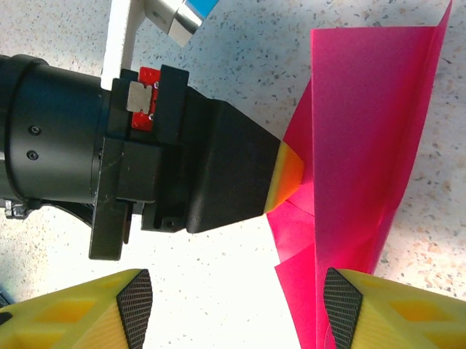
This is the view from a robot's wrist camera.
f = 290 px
To center the pink paper at column 354, row 130 on the gripper's axis, what sideways and vertical motion is required?
5.8 centimetres to the right and 3.1 centimetres up in the end effector's frame.
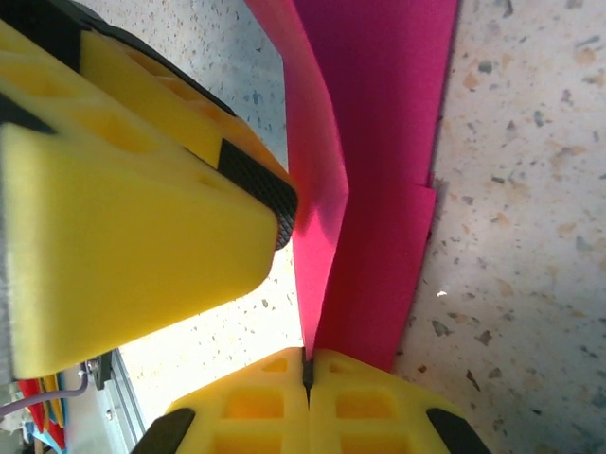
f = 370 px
To center the pink paper at column 380, row 52 on the gripper's axis, what sideways and vertical motion is required?
1.6 centimetres to the right and 7.1 centimetres up in the end effector's frame.
